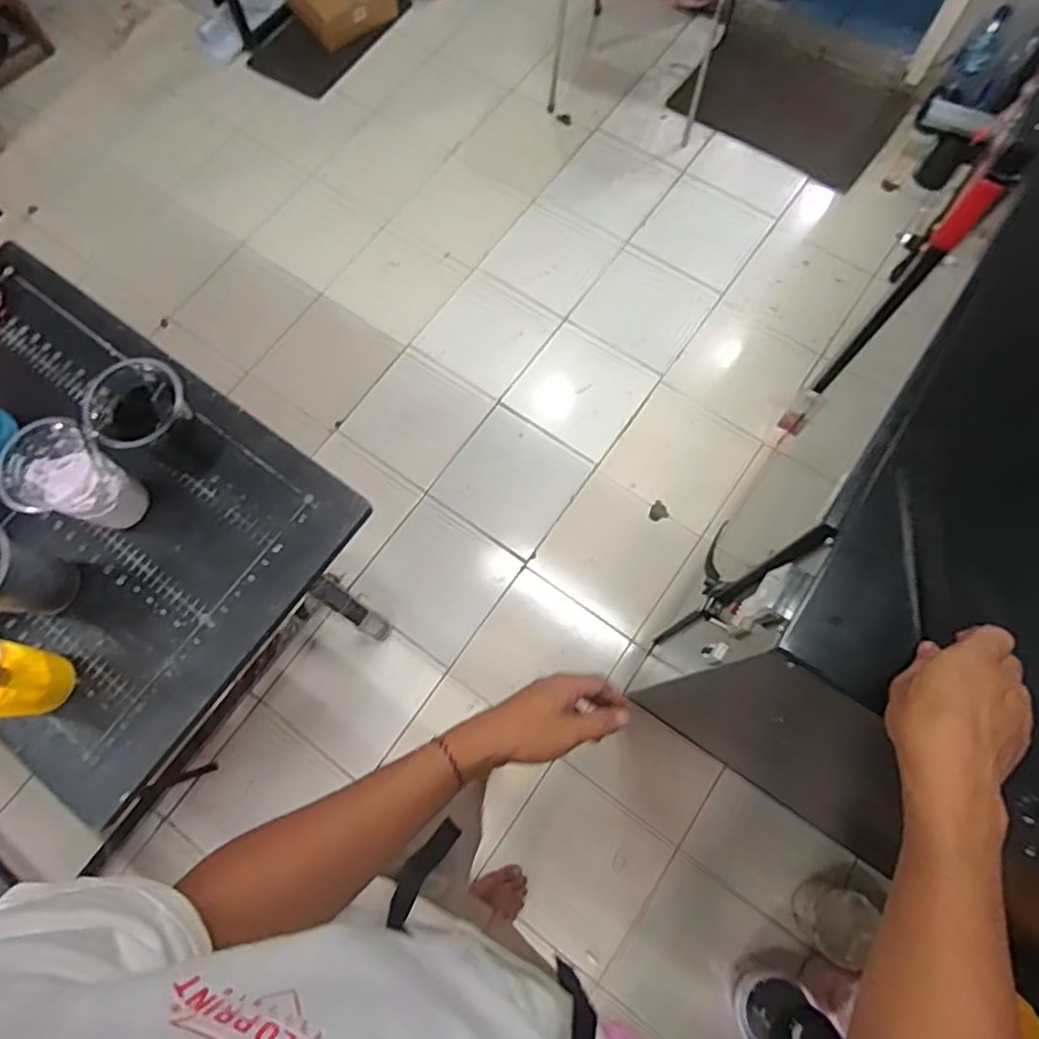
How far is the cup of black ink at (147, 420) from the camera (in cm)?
64.3
